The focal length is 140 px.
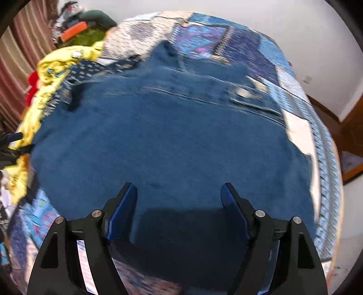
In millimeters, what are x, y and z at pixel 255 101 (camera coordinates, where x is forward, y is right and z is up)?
(165, 111, 68)

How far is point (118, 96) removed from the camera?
0.626 feet

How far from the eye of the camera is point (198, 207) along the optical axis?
0.118m

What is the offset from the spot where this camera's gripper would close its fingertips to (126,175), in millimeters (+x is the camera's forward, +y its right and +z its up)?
(4, -52, 10)

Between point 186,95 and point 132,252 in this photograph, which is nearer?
point 132,252

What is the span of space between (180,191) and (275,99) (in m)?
0.296

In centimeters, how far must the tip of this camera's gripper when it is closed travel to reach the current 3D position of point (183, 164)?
2.4

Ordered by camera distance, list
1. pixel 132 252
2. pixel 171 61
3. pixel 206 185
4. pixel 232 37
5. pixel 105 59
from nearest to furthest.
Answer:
1. pixel 132 252
2. pixel 206 185
3. pixel 171 61
4. pixel 232 37
5. pixel 105 59

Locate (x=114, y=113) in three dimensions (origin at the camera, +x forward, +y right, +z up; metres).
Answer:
(0.175, -0.085, 0.050)

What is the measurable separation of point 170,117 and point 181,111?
0.053 ft

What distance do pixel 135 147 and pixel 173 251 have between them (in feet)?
0.367

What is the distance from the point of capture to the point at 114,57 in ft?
1.198

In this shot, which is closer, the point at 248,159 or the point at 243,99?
the point at 248,159

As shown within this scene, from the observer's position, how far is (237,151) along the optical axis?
0.147m

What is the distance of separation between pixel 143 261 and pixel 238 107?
0.665 ft

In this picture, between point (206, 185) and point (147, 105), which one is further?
point (147, 105)

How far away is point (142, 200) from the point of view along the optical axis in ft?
0.400

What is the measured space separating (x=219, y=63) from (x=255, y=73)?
180 mm

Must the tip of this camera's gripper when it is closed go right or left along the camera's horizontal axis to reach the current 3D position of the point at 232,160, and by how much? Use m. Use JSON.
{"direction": "right", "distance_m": 0.059}

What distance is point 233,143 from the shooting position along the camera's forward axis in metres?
0.150

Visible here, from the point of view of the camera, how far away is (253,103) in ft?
0.543

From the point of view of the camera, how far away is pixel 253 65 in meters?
0.303

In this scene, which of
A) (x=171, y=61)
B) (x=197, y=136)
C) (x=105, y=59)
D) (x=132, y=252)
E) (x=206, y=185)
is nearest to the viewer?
(x=132, y=252)

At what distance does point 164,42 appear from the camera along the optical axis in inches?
7.86

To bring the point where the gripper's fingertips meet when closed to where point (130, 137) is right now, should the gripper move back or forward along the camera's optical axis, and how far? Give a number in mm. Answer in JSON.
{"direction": "forward", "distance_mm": 25}

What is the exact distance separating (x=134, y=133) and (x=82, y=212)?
10.8 centimetres

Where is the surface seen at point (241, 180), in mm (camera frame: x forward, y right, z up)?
(130, 66, -31)
